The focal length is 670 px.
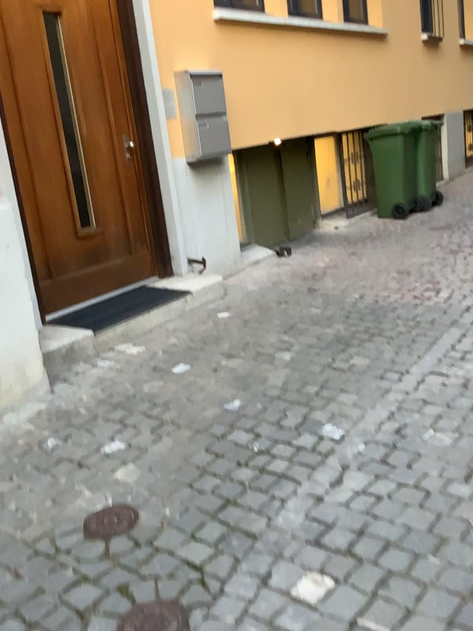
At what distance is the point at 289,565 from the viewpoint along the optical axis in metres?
2.07

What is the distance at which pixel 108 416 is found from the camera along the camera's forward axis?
10.3 feet

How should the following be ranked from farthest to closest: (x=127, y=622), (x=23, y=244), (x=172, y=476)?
(x=23, y=244) → (x=172, y=476) → (x=127, y=622)

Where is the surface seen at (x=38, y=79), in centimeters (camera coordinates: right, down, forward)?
(-124, -148, 415)

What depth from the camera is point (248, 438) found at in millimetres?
2856

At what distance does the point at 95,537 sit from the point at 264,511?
568mm

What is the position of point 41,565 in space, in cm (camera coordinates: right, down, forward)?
(-61, 78, 217)

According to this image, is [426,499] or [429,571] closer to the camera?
[429,571]

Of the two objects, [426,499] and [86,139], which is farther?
[86,139]

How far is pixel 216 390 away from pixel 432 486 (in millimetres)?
1248

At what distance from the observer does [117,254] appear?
4831 millimetres

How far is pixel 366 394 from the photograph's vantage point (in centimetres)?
317

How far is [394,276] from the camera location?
16.2ft

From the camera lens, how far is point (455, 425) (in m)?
2.76

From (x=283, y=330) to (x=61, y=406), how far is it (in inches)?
55.5

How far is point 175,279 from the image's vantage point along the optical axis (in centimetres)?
497

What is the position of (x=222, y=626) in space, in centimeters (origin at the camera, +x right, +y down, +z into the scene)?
(-4, 84, 188)

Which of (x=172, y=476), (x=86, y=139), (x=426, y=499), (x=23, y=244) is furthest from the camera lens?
(x=86, y=139)

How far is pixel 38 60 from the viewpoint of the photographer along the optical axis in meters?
4.14

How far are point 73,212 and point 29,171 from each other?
0.43 metres

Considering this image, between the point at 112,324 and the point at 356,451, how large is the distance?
2.07 m

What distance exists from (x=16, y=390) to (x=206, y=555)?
1.61 m

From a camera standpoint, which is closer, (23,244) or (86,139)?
(23,244)
